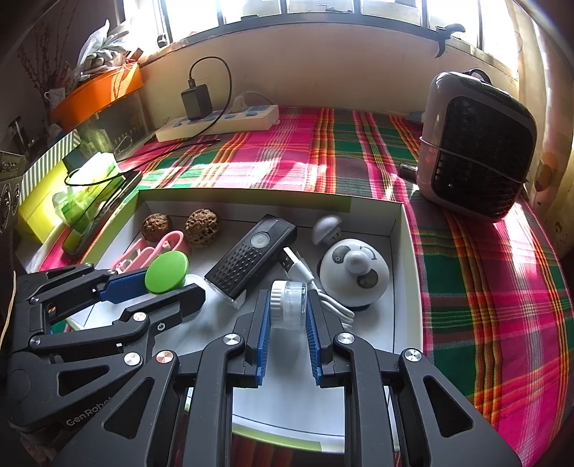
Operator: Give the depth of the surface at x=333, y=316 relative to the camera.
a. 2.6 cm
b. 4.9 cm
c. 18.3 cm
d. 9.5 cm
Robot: d
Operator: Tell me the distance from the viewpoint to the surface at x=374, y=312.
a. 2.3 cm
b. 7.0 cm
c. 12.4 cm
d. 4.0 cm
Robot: c
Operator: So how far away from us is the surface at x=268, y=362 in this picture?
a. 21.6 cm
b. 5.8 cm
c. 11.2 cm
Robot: c
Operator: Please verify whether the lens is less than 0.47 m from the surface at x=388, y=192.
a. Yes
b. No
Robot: a
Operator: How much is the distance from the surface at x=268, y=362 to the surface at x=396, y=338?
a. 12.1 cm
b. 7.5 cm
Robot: b
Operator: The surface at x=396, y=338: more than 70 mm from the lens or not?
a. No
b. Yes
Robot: b
